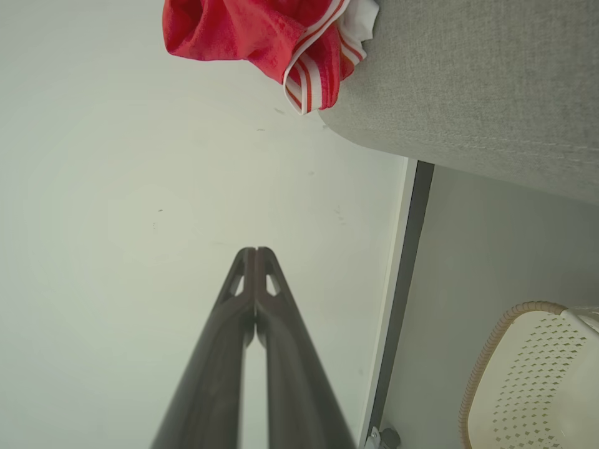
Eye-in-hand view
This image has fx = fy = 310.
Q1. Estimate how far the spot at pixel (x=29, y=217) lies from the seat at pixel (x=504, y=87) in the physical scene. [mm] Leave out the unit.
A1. 751

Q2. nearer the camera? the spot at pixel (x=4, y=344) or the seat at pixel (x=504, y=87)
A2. seat at pixel (x=504, y=87)

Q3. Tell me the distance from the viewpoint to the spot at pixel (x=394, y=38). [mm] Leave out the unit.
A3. 226

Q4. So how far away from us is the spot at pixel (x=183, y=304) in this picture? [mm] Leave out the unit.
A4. 698

